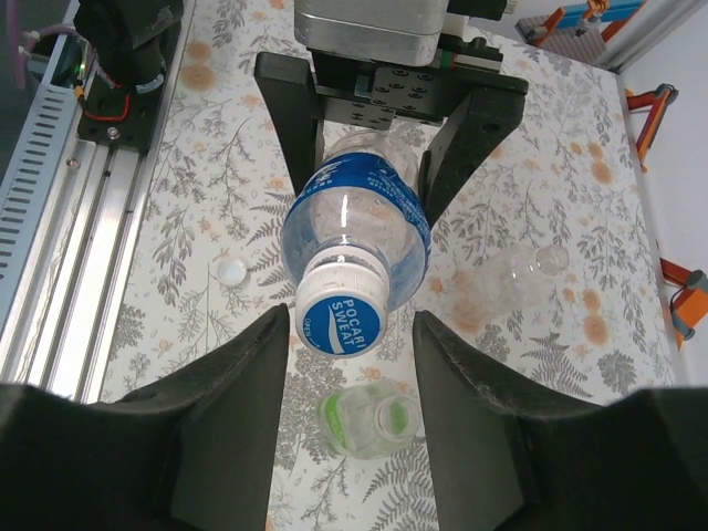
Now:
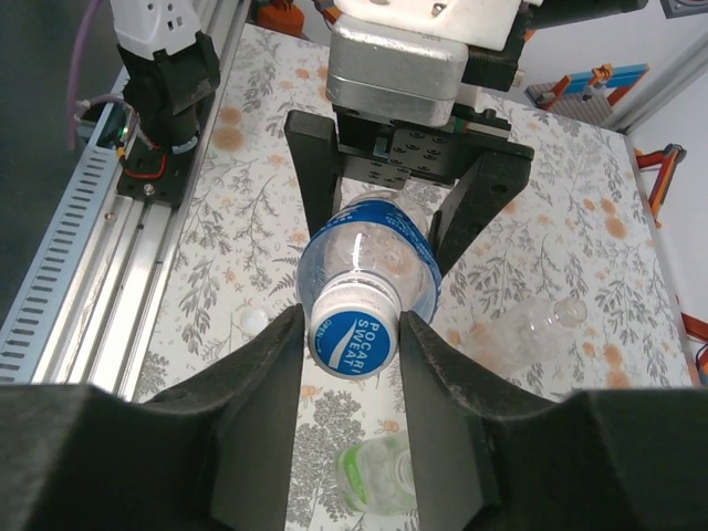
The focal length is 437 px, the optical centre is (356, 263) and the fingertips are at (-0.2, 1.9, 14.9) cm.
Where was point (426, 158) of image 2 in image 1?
[411, 97]
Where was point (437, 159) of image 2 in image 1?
[423, 98]
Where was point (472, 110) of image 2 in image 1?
[460, 39]
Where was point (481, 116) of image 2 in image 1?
[470, 46]
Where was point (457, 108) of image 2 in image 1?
[443, 40]
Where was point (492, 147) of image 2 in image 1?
[483, 82]
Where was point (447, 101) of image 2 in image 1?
[431, 36]
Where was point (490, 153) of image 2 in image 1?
[481, 88]
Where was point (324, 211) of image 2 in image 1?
[305, 161]
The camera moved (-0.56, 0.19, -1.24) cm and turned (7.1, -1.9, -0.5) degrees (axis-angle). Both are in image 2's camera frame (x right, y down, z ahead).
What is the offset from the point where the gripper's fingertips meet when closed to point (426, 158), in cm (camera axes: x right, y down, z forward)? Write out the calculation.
Match in image 1: (411, 97)
Lens distortion: small
Corrected for the turn = (411, 97) rotated by (-7.1, 1.9, 0.5) degrees = (425, 156)
Parallax in y = 156 − 158 = -2 px, too small to triangulate
Depth by eye ≈ 21.3 cm
Right of the camera = (x − centre x) × depth / focal length = (426 − 356) × 21.3 / 437 = 3.4 cm
Down from the camera = (y − centre y) × depth / focal length = (158 − 263) × 21.3 / 437 = -5.1 cm
From the fingertips = (right, down, depth) − fingertips = (3.4, -5.1, 21.3) − (-0.2, 1.9, 14.9) = (3.6, -7.0, 6.4) cm
Would the fingertips close on that exact spot? no
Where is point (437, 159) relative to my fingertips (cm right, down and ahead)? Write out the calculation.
Match in image 1: (423, 98)
Lens distortion: small
Corrected for the turn = (423, 98) rotated by (-7.1, 1.9, 0.5) degrees = (436, 157)
Parallax in y = 157 − 159 = -2 px, too small to triangulate
Depth by eye ≈ 20.9 cm
Right of the camera = (x − centre x) × depth / focal length = (437 − 356) × 20.9 / 437 = 3.9 cm
Down from the camera = (y − centre y) × depth / focal length = (159 − 263) × 20.9 / 437 = -5.0 cm
From the fingertips = (right, down, depth) − fingertips = (3.9, -5.0, 20.9) − (-0.2, 1.9, 14.9) = (4.1, -6.9, 6.0) cm
Would the fingertips close on that exact spot? no
